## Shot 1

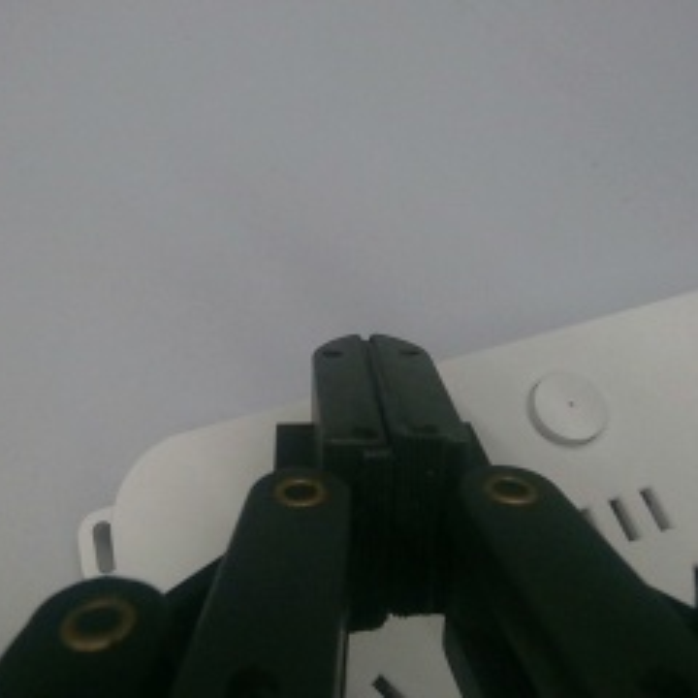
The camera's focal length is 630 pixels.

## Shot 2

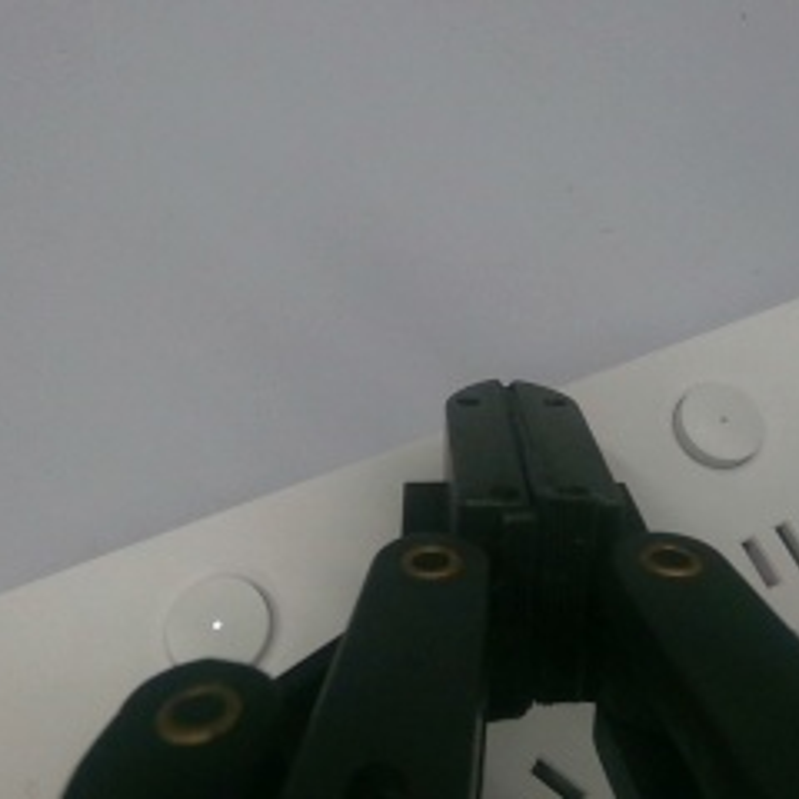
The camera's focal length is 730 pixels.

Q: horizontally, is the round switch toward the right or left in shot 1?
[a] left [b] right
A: [b]
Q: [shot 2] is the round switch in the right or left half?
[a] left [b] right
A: [a]
